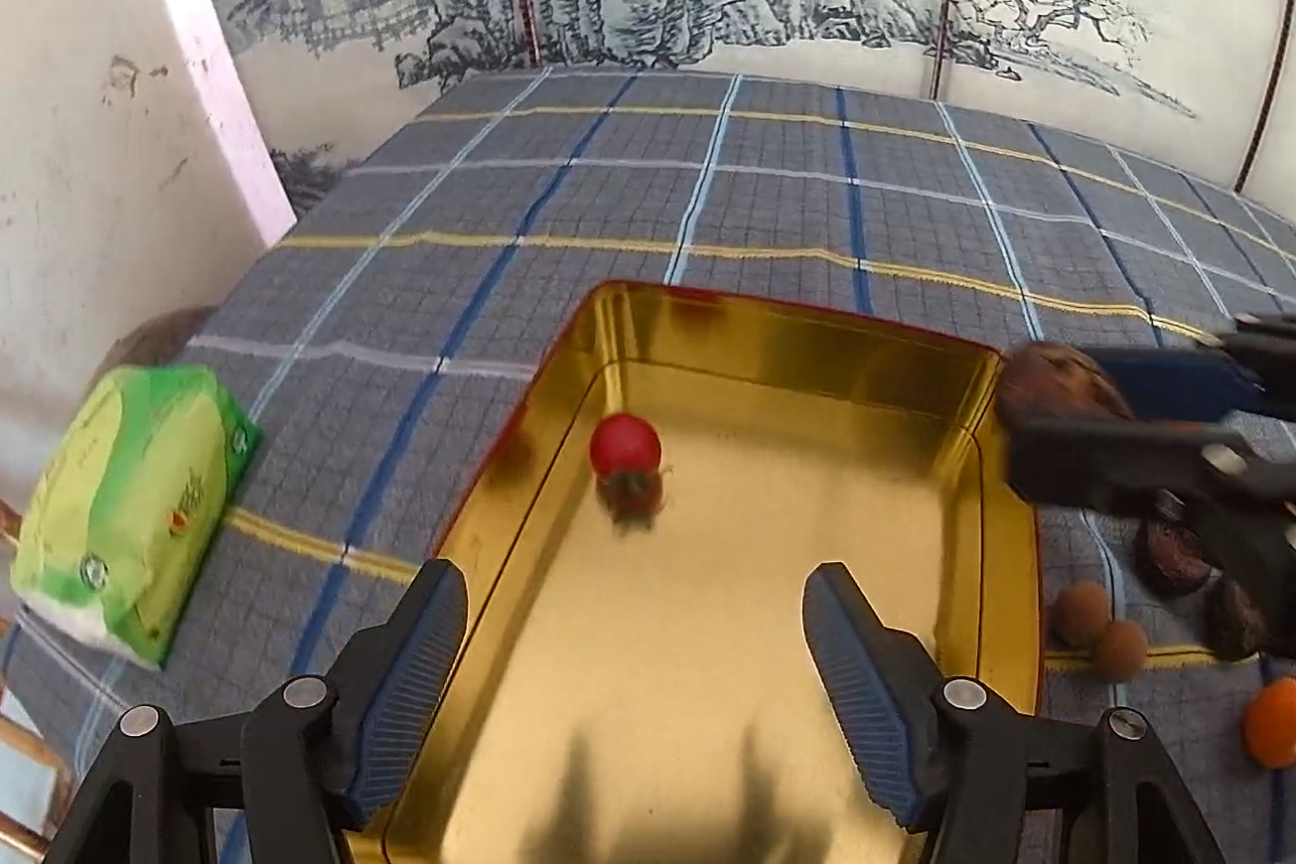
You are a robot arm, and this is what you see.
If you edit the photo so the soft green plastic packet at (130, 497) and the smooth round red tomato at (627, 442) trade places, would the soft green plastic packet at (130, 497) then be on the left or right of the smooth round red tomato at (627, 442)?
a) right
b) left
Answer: a) right
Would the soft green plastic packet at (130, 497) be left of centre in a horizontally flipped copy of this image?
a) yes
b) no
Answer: b) no
